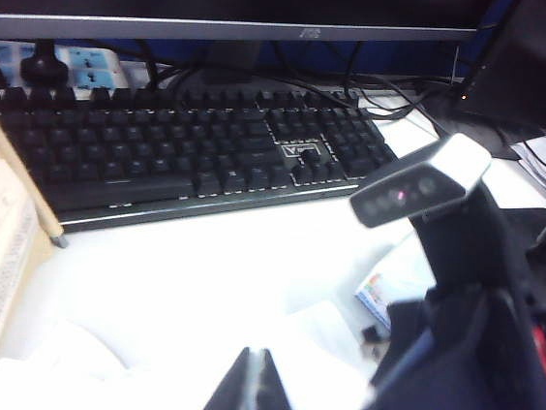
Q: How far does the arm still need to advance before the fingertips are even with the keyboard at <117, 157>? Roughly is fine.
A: ~10 inches
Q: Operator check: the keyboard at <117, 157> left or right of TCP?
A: Left
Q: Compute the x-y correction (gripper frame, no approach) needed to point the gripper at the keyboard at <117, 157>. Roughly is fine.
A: 6 inches left and 3 inches down
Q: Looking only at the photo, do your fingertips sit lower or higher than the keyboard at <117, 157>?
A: Lower
